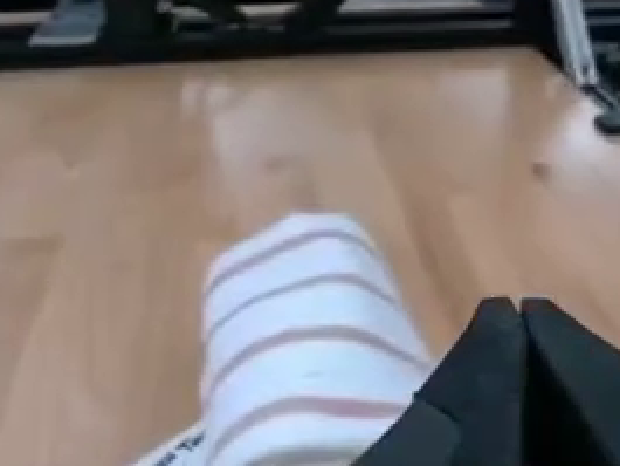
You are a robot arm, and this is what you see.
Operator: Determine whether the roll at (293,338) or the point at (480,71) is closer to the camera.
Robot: The roll at (293,338).
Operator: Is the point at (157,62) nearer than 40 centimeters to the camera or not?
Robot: No.
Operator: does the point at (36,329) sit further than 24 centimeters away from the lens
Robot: Yes.
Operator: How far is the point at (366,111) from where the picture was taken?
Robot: 59.9 centimeters.
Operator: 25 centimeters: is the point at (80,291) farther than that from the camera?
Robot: Yes.
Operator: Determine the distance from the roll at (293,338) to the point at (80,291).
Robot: 17.5 centimeters.
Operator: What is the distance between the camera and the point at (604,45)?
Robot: 72.1 centimeters.
